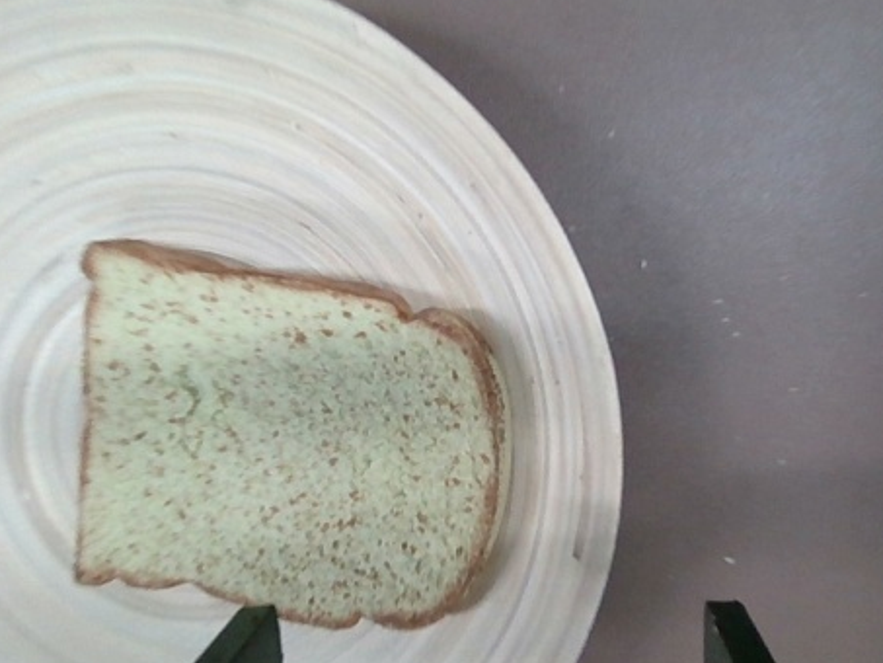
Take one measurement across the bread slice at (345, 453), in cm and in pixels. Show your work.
Physical size ≈ 14.3 cm
Edges: (86, 407), (506, 483)
Size in the image = √((506 - 86)² + (483 - 407)²) = 427 px
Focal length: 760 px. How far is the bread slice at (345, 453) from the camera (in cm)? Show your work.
Distance = focal length · physical size / size in the image = 760 · 14.3 / 427 = 25.5 cm
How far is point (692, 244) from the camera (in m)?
0.252
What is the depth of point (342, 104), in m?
0.223
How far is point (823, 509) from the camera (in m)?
0.258
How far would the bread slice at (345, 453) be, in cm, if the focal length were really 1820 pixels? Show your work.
Distance = focal length · physical size / size in the image = 1820 · 14.3 / 427 = 61.0 cm
